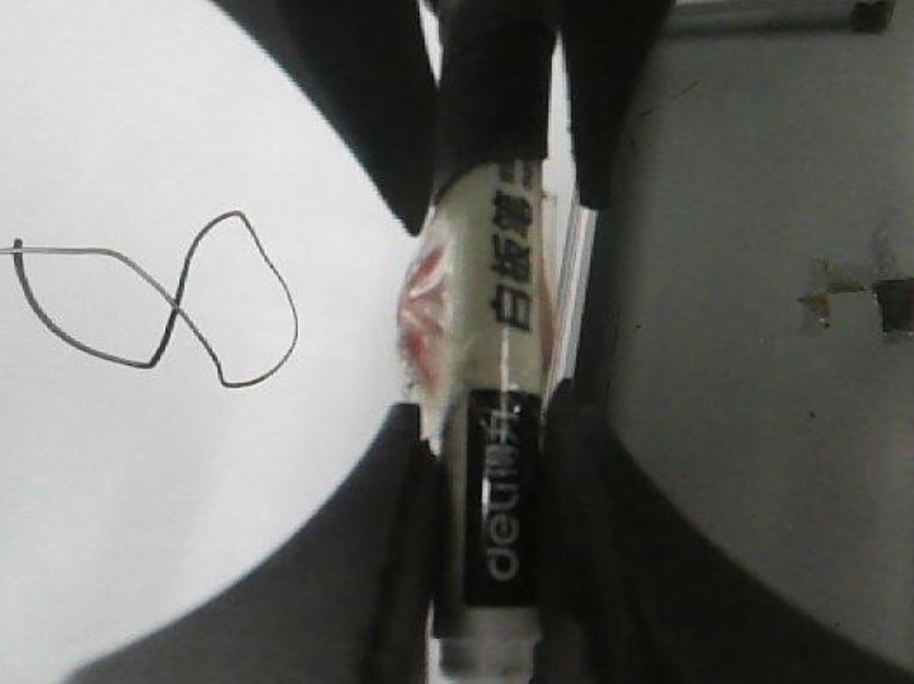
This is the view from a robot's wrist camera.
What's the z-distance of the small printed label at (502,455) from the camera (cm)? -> 12 cm.
